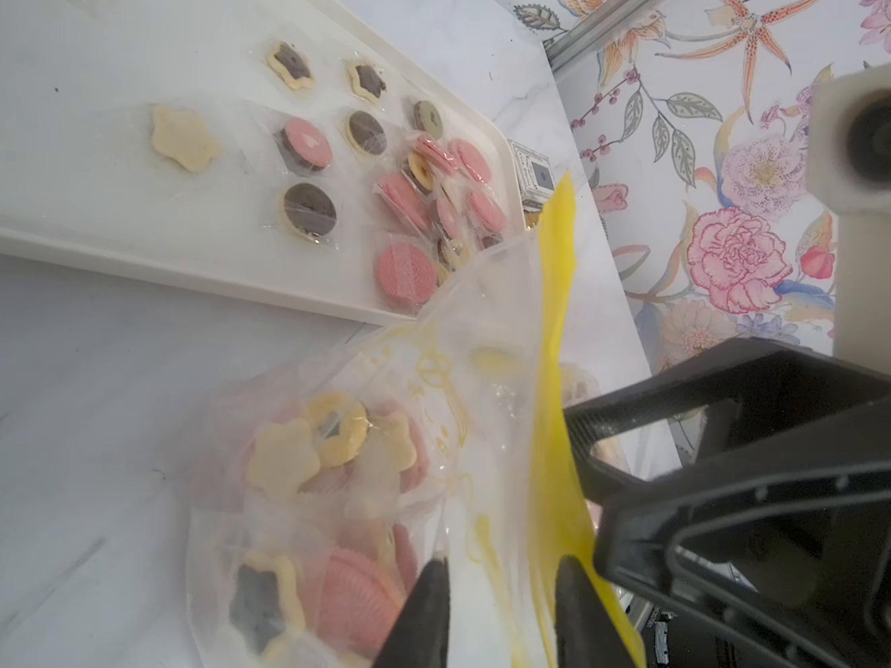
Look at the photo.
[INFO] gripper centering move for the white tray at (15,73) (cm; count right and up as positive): [-19.9, +9.2]
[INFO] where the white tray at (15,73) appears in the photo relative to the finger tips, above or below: above
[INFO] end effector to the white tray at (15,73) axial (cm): 14.5
